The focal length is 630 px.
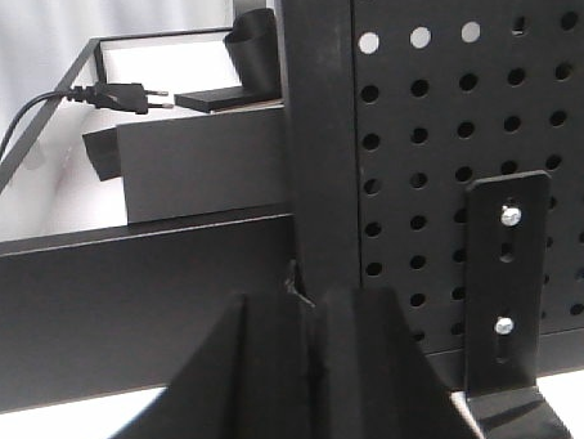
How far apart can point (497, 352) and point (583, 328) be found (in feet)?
0.123

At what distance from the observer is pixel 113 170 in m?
0.424

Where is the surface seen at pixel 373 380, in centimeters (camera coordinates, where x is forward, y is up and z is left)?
(8.7, -2.2, -1.1)

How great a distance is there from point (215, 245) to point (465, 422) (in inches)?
6.90

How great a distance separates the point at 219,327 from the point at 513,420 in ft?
0.581

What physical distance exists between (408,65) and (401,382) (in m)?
0.127

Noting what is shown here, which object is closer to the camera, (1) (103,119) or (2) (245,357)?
(2) (245,357)

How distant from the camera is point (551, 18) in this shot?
19.0cm

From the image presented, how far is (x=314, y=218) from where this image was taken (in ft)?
0.694

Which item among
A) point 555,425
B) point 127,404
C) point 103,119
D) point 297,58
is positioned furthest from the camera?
point 103,119

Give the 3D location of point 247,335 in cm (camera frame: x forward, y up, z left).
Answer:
(10.0, -1.8, 0.7)

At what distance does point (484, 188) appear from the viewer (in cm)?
21.2

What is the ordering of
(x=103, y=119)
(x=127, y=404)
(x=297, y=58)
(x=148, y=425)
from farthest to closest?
1. (x=103, y=119)
2. (x=127, y=404)
3. (x=297, y=58)
4. (x=148, y=425)

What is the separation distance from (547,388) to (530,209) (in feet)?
0.270

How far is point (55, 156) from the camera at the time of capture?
0.414 metres

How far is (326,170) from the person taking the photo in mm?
204

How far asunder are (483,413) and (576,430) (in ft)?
0.113

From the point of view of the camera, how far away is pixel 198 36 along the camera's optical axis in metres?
0.623

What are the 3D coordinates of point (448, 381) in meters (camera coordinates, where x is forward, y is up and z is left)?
(0.252, -0.063, -0.061)

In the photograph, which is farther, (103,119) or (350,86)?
(103,119)

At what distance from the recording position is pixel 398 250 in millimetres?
222

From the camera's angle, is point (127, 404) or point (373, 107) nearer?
point (373, 107)

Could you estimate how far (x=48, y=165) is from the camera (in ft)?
1.286
